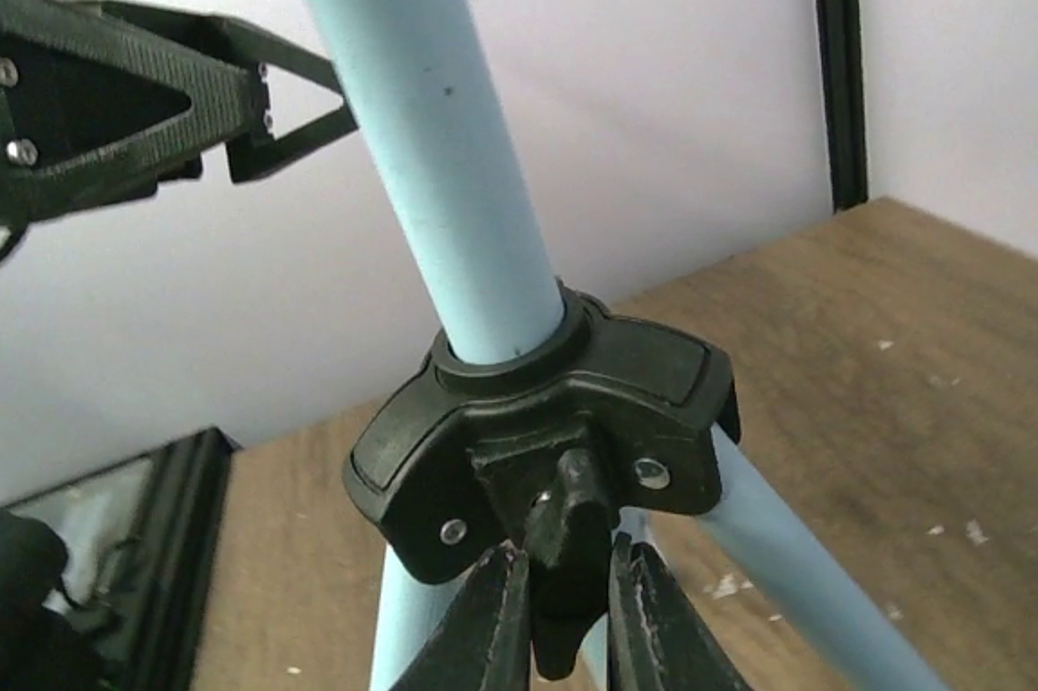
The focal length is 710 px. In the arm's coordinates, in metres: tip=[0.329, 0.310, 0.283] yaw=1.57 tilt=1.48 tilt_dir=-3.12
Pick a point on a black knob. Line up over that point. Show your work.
Black knob: pixel (565, 511)
Going straight down, the gripper lands at: (569, 587)
Error right in the picture: about 0.002 m
Error up in the picture: about 0.005 m
Picture right, in the arm's axes = (cos(yaw), sin(yaw)) = (cos(1.57), sin(1.57)) = (0.001, 1.000)
Picture up, in the arm's axes = (-sin(yaw), cos(yaw)) = (-1.000, 0.001)
Move = error right * picture right + error up * picture up = 0.002 * (0.001, 1.000) + 0.005 * (-1.000, 0.001) = (-0.005, 0.002) m
New position = tip + move = (0.329, 0.310) + (-0.005, 0.002) = (0.324, 0.312) m
Distance to move = sqrt((-0.005)^2 + 0.002^2) = 0.005 m
Lined up already (within 0.02 m)? 0.005 < 0.02, so yes
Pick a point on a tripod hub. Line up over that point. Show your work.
Tripod hub: pixel (526, 426)
Going straight down, the gripper lands at: (569, 587)
Error right in the picture: about -0.003 m
Error up in the picture: about 0.018 m
Picture right, in the arm's axes = (cos(yaw), sin(yaw)) = (cos(1.57), sin(1.57)) = (0.001, 1.000)
Picture up, in the arm's axes = (-sin(yaw), cos(yaw)) = (-1.000, 0.001)
Move = error right * picture right + error up * picture up = -0.003 * (0.001, 1.000) + 0.018 * (-1.000, 0.001) = (-0.018, -0.003) m
New position = tip + move = (0.329, 0.310) + (-0.018, -0.003) = (0.311, 0.307) m
Distance to move = sqrt((-0.018)^2 + (-0.003)^2) = 0.018 m
Lined up already (within 0.02 m)? 0.018 < 0.02, so yes
